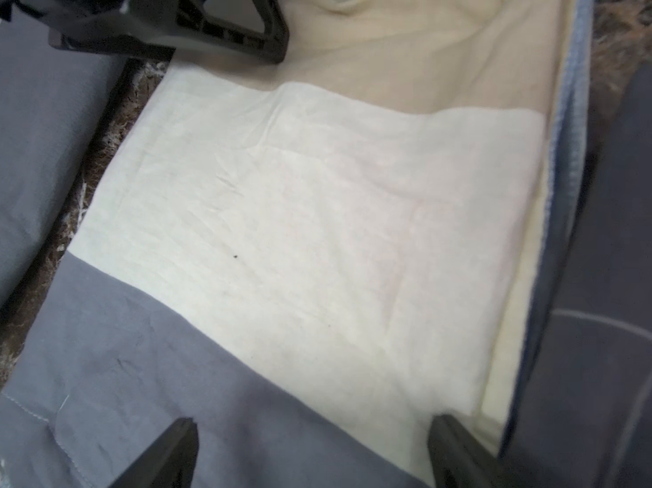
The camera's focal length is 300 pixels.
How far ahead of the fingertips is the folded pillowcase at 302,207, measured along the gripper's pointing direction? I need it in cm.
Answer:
Still 6.3 centimeters.
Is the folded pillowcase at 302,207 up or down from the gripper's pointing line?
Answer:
It's up in the gripper's frame.
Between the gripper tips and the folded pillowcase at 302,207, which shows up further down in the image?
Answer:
The gripper tips are further down in the image.
